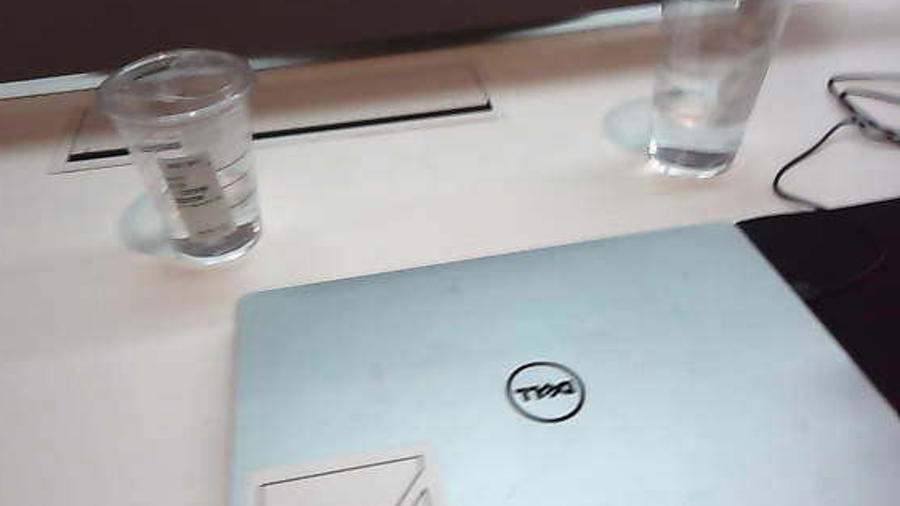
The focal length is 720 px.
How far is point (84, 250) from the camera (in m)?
0.53
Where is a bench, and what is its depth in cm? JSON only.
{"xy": [20, 404], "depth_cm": 42.0}
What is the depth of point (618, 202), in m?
0.54
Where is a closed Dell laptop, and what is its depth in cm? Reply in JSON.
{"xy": [566, 418], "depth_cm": 36.4}
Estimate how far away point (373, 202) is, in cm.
55.7
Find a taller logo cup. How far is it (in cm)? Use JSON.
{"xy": [715, 53], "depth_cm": 48.7}
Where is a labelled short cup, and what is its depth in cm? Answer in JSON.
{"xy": [184, 156], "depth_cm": 44.6}
